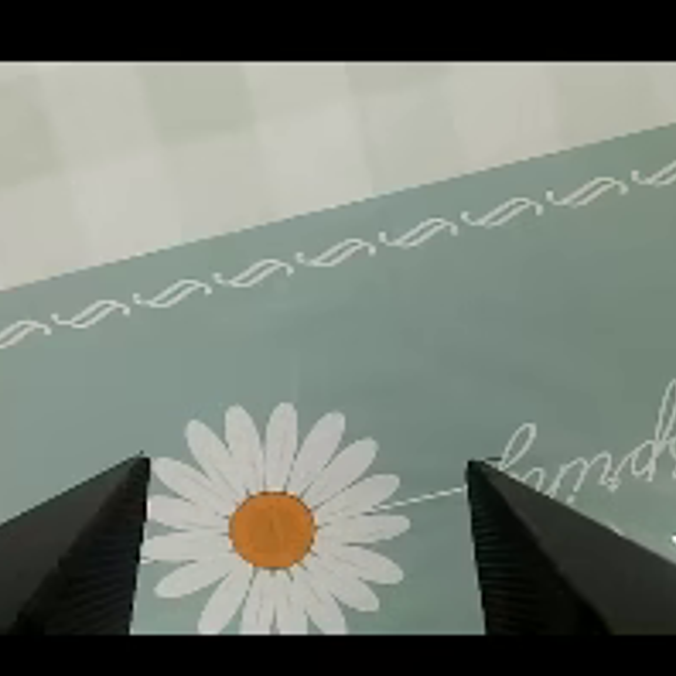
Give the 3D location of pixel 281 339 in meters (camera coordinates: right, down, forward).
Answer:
(-0.024, 0.001, 0.348)

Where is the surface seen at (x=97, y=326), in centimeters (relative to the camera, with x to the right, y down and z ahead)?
(-10.1, -0.5, 34.3)

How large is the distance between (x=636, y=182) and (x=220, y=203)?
6.73 inches

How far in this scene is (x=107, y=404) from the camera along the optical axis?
0.350 meters

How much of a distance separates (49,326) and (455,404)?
0.176 metres

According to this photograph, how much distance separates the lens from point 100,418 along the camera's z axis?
13.82 inches

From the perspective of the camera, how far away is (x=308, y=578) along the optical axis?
0.368 meters

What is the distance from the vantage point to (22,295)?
0.340 metres

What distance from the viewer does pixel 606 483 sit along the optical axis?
367 mm

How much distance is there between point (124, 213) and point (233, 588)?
17.3 cm

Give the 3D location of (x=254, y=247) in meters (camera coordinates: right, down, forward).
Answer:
(-0.035, -0.037, 0.340)

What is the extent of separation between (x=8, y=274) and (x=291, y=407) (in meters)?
0.131

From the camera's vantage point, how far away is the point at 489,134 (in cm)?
33.5

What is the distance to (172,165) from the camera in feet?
1.089

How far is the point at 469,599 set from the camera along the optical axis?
1.222ft

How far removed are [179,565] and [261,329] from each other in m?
0.114

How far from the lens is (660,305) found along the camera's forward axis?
352 millimetres

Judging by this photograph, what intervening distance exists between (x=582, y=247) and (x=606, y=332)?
0.039 m
